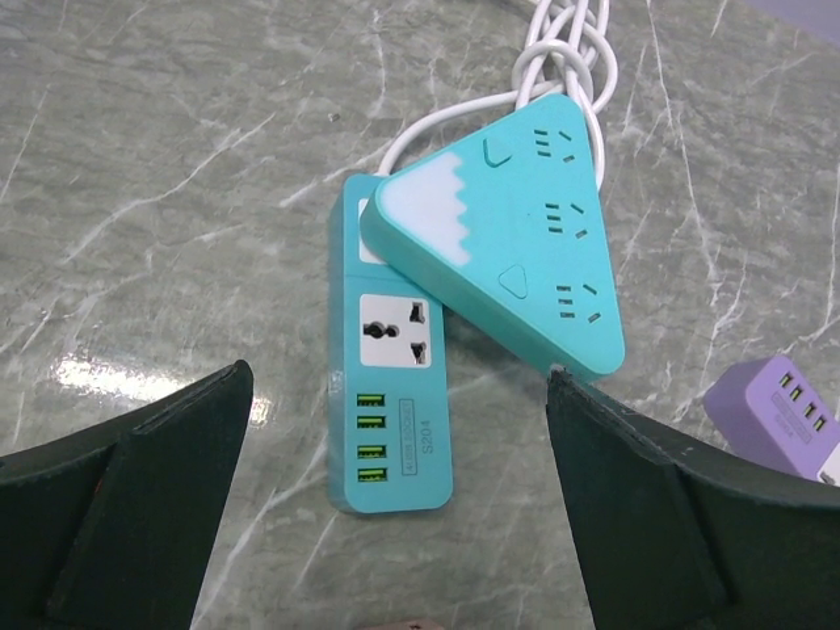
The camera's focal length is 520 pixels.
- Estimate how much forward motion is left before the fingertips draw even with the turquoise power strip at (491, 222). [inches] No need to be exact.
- 4 in
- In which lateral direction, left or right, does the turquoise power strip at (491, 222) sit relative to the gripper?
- right
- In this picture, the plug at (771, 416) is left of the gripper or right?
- right
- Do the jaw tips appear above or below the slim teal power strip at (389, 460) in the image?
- above
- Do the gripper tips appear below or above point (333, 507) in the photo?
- above
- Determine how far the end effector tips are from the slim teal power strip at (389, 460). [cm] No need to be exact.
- 8 cm
